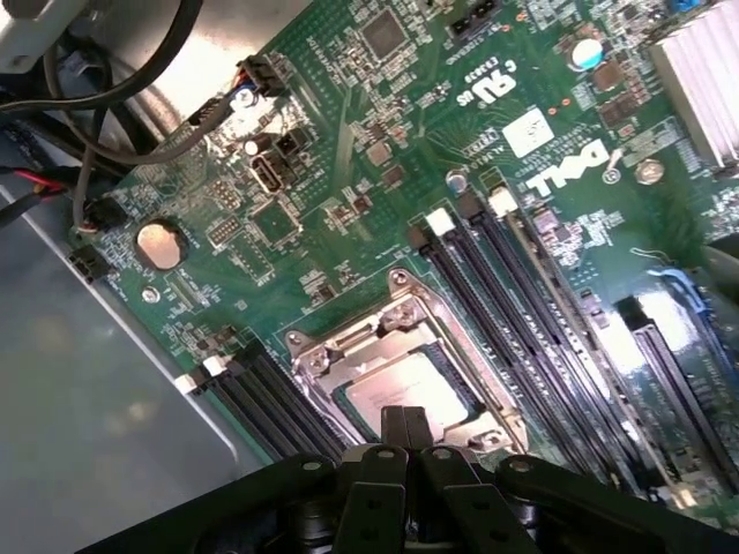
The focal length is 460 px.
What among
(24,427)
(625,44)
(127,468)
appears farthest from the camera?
(127,468)

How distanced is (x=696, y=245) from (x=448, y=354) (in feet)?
0.316

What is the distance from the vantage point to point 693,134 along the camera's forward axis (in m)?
0.140

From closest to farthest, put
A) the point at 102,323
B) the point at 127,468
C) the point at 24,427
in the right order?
the point at 24,427
the point at 127,468
the point at 102,323

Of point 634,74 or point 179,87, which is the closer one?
point 634,74

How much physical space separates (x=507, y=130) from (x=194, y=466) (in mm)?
193

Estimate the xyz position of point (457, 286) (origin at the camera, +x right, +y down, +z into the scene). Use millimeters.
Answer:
(34, 2, 175)

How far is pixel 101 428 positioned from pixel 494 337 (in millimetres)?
162

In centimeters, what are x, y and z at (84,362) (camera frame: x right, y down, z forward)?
(-11.8, 3.4, 18.8)

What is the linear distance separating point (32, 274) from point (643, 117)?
0.238m

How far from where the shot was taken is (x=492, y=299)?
0.173m

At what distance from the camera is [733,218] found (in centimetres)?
15.1

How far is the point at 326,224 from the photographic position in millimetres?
179

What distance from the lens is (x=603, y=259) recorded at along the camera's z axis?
0.539 ft

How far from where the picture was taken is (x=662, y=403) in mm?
183

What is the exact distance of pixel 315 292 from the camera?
19.2cm

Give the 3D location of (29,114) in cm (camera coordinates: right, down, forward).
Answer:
(-14.1, -6.9, 18.6)

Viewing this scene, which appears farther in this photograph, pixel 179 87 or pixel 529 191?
pixel 179 87

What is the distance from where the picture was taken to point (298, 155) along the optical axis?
0.170 m

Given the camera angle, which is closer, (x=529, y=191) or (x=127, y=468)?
(x=529, y=191)

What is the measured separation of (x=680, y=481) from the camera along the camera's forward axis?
17.8 centimetres

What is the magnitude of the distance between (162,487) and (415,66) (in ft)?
0.630

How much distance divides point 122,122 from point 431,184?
5.41 inches
